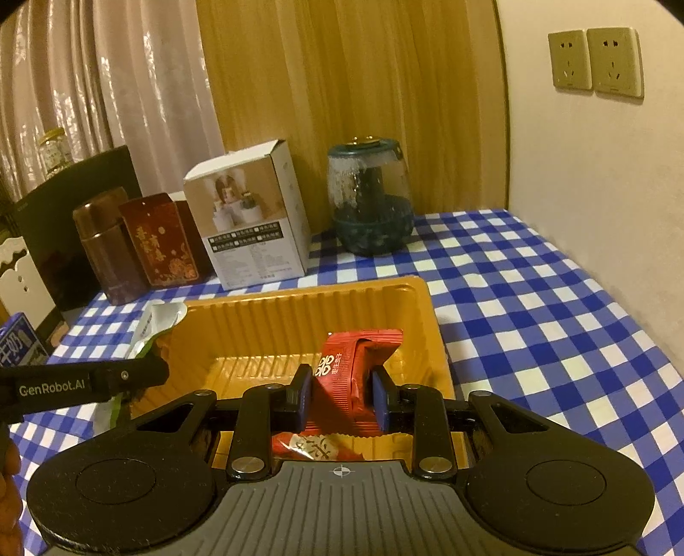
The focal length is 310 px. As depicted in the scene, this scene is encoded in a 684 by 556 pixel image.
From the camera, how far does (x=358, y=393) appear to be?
0.412 feet

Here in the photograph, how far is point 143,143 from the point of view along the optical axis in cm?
118.0

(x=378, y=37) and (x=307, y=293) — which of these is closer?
(x=307, y=293)

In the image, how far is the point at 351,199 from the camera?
0.420m

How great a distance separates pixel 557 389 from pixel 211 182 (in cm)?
45.8

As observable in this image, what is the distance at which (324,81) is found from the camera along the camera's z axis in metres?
0.429

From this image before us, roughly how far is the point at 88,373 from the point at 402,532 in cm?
13.6

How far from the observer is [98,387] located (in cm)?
10.8

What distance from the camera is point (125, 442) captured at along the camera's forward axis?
54mm

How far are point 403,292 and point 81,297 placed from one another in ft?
2.970

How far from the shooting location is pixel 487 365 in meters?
0.276

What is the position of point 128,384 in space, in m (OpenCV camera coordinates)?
(-0.112, 0.046, 0.136)

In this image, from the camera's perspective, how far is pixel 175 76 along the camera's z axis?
3.363 feet

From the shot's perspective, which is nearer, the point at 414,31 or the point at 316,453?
the point at 316,453

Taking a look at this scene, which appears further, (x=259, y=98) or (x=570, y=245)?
(x=259, y=98)

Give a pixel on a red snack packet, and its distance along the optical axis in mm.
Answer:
(346, 377), 130 mm

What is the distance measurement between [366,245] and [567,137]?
0.351 meters

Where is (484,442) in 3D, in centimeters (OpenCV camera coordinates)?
(3.5, 3.6, 6.7)
